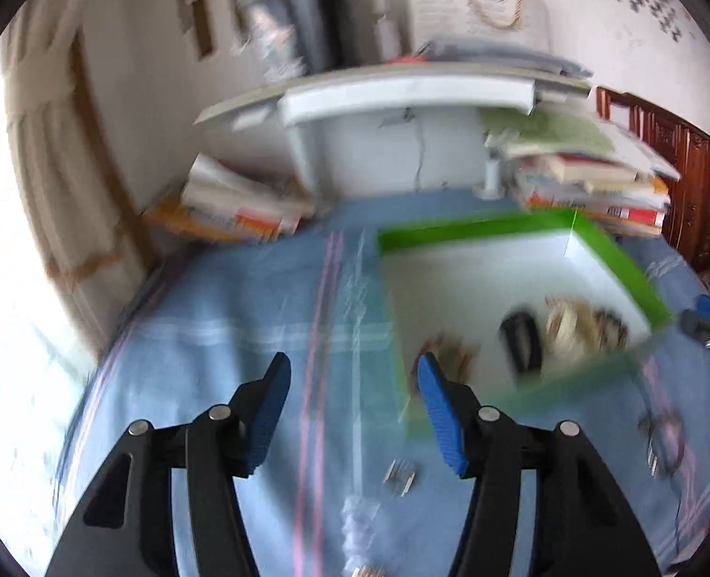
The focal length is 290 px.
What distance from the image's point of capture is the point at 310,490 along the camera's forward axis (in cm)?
18.3

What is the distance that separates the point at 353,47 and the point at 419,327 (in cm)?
31.2

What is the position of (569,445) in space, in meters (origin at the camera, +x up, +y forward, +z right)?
(-0.042, 0.052, 0.057)

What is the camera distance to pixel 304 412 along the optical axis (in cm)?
23.9

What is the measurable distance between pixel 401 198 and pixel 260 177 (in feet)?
0.92

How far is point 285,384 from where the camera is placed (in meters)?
0.10

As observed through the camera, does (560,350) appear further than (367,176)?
No

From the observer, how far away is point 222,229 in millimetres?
456

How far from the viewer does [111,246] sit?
0.32m

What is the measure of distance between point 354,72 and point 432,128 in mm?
330

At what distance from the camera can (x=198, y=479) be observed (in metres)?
0.05

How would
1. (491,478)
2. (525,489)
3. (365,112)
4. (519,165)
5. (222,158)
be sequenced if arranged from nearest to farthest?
1. (491,478)
2. (525,489)
3. (519,165)
4. (365,112)
5. (222,158)

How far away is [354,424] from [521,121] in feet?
1.42

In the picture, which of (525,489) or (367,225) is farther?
(367,225)

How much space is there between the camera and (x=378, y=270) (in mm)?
369

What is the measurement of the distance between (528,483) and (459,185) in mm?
557

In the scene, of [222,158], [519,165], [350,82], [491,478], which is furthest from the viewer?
[222,158]

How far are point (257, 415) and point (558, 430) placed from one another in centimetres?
8.8

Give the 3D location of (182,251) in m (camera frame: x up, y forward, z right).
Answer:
(0.073, 0.497, -0.344)

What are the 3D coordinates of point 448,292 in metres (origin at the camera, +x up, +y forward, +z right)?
(-0.004, 0.316, 0.106)

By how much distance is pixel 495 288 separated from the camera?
1.012 ft

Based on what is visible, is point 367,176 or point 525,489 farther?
point 367,176

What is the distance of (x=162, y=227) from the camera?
446 millimetres
